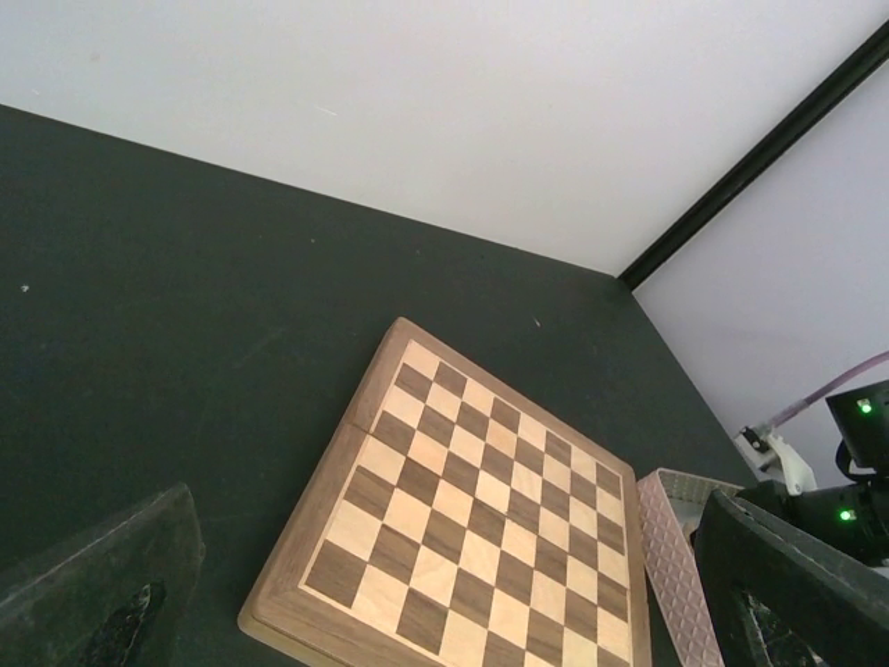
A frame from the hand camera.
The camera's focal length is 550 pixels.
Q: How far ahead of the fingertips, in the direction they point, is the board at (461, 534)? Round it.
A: 21 cm
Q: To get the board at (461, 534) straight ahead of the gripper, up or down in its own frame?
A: down
